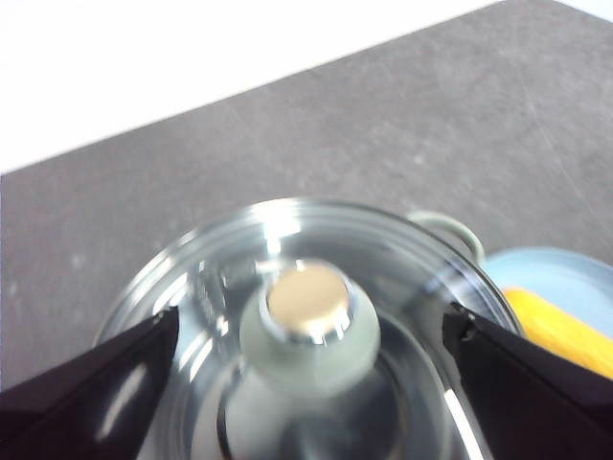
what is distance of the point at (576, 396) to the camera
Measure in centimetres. 7.9 cm
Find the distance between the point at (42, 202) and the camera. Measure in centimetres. 52.4 cm
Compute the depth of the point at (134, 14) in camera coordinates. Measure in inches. 20.8 in
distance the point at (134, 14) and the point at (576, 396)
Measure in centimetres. 59.7 cm
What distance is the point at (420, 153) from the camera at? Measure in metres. 0.562 m
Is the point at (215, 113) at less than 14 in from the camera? no
